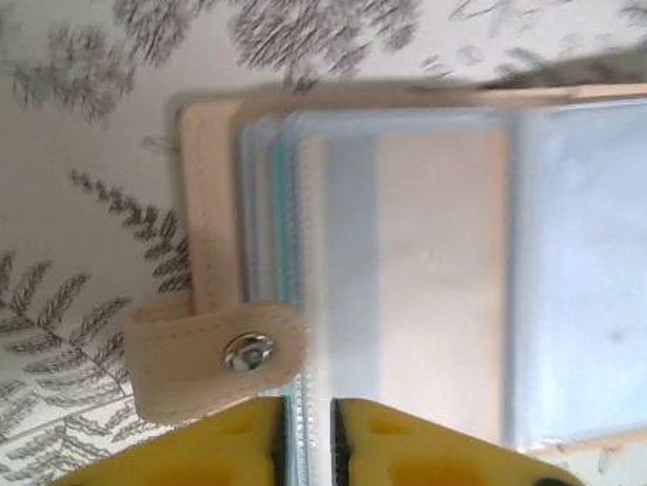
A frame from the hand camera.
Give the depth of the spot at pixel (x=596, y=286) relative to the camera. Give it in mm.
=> Close to 159 millimetres.
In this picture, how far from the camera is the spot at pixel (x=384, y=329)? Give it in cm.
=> About 13.4 centimetres.
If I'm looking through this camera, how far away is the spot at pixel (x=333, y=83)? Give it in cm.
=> Somewhere near 12.9 centimetres.
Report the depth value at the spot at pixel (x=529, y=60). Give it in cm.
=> 14.9 centimetres, roughly.
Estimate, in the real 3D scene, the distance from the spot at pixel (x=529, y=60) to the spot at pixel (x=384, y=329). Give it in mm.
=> Roughly 82 millimetres.
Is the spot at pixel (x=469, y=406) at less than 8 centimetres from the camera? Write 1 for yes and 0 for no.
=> 0
